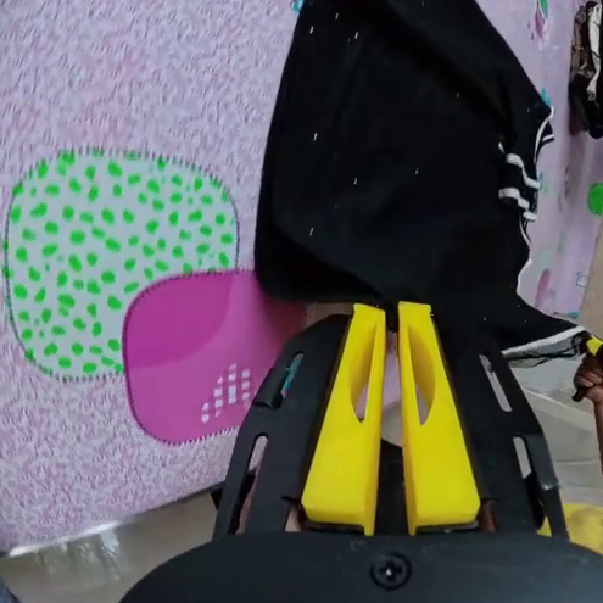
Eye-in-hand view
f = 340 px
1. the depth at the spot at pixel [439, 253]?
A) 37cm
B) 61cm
A
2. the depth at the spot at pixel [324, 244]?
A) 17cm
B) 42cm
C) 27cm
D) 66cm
C
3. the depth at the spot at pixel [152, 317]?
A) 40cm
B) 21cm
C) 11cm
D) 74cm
B
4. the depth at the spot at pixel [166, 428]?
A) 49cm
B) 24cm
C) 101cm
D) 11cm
B
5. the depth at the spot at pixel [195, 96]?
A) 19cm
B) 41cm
A
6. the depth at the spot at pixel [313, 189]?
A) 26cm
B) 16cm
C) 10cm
A
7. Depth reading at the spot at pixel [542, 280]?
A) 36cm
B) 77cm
B
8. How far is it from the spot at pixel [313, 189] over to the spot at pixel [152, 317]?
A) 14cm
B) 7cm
A
